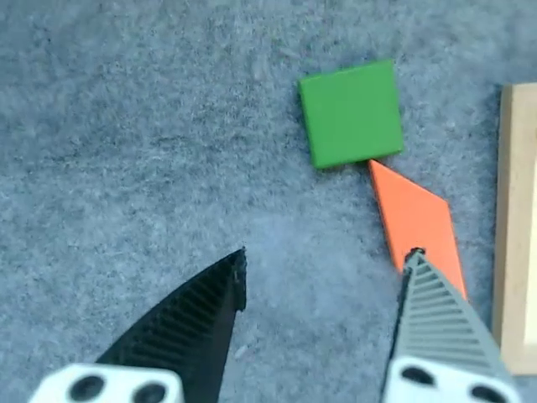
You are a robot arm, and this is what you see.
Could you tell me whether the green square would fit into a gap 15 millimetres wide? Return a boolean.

false

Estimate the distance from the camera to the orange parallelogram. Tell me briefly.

146 millimetres.

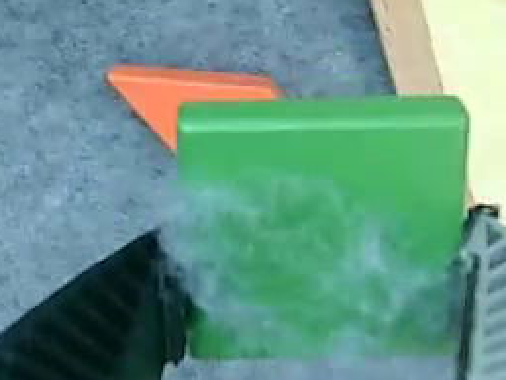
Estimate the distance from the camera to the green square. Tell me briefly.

114 millimetres.

